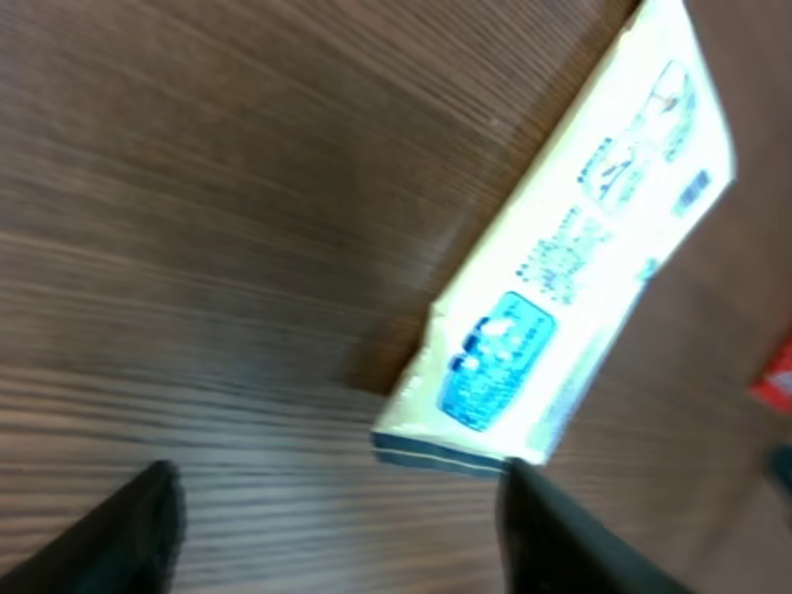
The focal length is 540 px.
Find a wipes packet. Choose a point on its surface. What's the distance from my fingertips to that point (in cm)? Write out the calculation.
Where the fingertips would meet: pixel (336, 487), depth ≈ 9.5 cm
Wipes packet: pixel (631, 172), depth ≈ 22.4 cm
Forward = object depth - fingertip depth = 22.4 - 9.5 = 12.9 cm
Right of the fingertips ≈ 12.3 cm
Down from the fingertips ≈ -8.7 cm
Total distance = √(forward² + right² + down²) = √(12.9² + 12.3² + (-8.7)²) = 19.8 cm
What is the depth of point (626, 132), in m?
0.22
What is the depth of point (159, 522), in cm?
8.3
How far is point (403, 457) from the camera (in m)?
0.23
